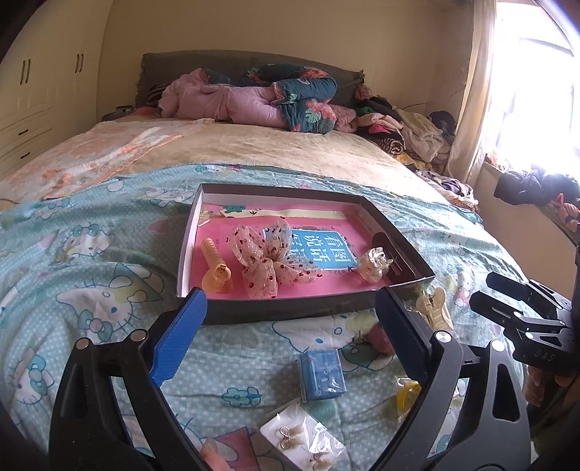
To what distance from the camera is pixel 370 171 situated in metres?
0.76

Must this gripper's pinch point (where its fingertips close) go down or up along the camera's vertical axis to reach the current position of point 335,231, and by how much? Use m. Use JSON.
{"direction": "up", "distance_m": 0.033}

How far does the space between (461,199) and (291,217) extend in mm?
1421

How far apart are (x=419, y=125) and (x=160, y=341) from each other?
2.12 m

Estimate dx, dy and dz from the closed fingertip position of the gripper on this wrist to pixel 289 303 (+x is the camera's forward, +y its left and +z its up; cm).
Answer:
(5.4, 0.0, -2.8)

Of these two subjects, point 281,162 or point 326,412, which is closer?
point 326,412

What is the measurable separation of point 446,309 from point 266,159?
0.55m

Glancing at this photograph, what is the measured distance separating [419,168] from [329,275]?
1.74 meters

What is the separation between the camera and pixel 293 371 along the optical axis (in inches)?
6.36

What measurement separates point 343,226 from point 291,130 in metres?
0.95

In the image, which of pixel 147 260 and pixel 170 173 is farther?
pixel 170 173

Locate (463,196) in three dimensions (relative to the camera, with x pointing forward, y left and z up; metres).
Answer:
(1.240, -1.255, 0.246)

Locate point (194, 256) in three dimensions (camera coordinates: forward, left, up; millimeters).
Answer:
(248, 114, -31)

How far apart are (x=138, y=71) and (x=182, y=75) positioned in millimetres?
789

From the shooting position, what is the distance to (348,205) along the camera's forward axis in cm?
41.8

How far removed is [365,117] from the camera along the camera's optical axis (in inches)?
62.20

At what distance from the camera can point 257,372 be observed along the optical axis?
0.508 feet

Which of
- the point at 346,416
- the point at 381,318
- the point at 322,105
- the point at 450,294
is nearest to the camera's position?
the point at 381,318

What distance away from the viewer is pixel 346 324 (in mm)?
209

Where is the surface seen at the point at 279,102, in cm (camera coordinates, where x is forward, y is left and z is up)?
(112.9, 5.6, 73.1)

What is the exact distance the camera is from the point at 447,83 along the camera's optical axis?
1.52 meters

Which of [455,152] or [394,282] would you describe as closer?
[394,282]

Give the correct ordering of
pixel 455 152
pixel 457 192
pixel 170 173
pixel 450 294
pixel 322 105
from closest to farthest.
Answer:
pixel 450 294 < pixel 170 173 < pixel 322 105 < pixel 457 192 < pixel 455 152

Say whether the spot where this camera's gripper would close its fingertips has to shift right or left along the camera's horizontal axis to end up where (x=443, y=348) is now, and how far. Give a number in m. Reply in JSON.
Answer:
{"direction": "right", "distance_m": 0.054}

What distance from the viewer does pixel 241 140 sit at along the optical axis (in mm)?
782

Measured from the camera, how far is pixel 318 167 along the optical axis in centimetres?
63.9

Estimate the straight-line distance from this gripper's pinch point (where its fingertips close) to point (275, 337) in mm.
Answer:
81
